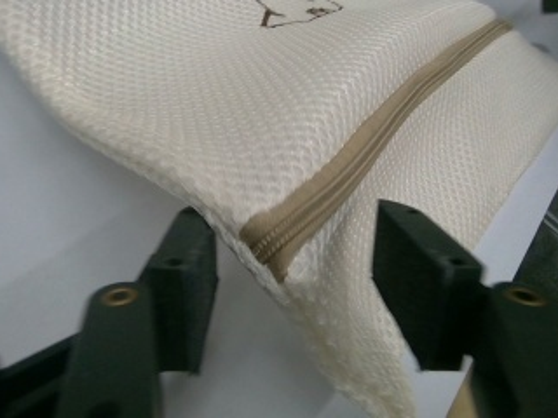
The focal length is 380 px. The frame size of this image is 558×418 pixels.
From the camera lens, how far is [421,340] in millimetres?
77

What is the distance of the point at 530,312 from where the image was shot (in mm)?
65

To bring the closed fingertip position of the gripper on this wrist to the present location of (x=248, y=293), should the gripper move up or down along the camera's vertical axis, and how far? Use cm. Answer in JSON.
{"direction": "down", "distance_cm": 2.1}

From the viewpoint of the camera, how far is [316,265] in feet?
0.352

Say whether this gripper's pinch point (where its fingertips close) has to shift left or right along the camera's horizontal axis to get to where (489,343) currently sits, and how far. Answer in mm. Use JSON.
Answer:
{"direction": "right", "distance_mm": 33}

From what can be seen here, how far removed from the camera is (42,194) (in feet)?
0.405

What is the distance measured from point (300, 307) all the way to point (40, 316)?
0.248 feet

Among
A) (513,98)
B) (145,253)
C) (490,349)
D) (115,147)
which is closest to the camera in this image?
(490,349)

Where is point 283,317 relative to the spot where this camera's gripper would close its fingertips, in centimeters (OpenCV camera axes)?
(-0.1, 3.0, 1.6)

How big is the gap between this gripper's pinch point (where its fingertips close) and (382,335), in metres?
0.040

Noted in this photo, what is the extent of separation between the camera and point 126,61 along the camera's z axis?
0.441ft

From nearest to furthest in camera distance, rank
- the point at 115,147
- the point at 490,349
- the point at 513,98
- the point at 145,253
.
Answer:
the point at 490,349
the point at 115,147
the point at 145,253
the point at 513,98

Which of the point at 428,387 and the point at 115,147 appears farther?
the point at 428,387

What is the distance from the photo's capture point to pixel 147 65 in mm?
140

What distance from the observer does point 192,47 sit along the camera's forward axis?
16.0 cm

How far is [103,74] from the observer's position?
0.408 feet

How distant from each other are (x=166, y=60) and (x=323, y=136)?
7.6cm

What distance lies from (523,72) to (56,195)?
284mm

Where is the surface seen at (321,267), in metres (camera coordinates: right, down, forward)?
(0.012, 0.017, 0.110)

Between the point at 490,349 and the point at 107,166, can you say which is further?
the point at 107,166

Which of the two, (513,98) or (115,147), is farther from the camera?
(513,98)

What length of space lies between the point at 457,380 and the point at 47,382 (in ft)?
0.419

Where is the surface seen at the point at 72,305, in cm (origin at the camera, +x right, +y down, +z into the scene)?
(-6.2, 2.9, 11.0)

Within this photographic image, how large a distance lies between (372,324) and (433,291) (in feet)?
0.141

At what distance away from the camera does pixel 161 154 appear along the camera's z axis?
0.094 meters

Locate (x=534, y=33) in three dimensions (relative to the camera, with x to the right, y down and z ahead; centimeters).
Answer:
(19.6, -13.5, 30.1)

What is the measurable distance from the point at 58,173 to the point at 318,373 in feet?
0.361
